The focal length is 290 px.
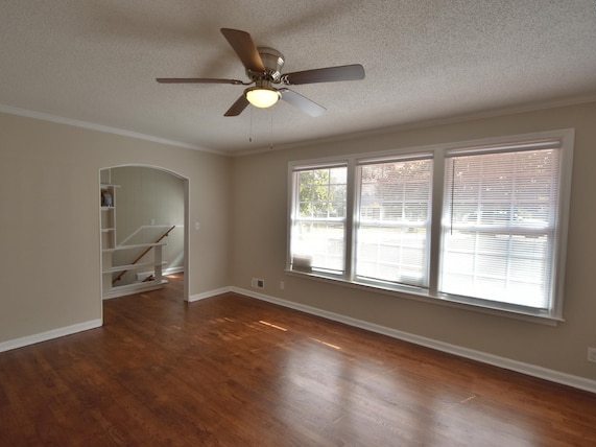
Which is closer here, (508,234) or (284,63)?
(284,63)

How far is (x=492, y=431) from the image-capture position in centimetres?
214

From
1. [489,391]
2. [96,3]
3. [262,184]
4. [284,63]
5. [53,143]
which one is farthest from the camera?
[262,184]

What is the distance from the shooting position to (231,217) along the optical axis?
218 inches

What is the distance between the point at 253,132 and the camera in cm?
386

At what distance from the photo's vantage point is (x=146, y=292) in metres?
5.36

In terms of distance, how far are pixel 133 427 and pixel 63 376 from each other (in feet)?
3.78

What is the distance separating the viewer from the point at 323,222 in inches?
172

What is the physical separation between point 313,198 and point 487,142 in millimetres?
2255

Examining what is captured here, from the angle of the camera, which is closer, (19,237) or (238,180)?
(19,237)

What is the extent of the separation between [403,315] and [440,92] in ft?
8.18

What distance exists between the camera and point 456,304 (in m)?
3.26

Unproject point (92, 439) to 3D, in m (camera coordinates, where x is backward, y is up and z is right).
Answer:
(-1.87, -1.44, -1.38)

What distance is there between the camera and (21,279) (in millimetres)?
3069

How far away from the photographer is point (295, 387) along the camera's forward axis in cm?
255

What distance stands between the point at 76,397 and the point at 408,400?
2722 millimetres

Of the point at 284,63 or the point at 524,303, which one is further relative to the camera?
the point at 524,303

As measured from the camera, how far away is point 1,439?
1.83m

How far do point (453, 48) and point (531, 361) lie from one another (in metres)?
2.94

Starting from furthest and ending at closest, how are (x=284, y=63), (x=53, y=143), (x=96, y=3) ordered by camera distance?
1. (x=53, y=143)
2. (x=284, y=63)
3. (x=96, y=3)

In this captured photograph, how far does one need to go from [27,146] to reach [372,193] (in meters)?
4.09

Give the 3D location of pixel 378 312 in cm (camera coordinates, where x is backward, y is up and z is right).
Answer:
(-381, -115, 103)

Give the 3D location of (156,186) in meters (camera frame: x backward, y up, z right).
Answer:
(-6.82, 0.89, -3.43)
